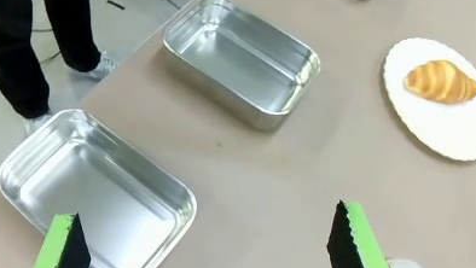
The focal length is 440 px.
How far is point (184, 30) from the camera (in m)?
0.575
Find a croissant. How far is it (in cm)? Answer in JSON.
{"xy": [436, 80], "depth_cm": 56.8}
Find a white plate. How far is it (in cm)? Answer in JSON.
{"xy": [460, 130], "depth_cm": 56.0}
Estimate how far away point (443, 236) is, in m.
0.478
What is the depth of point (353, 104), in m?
0.577
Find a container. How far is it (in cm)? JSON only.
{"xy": [249, 67], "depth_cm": 59.2}
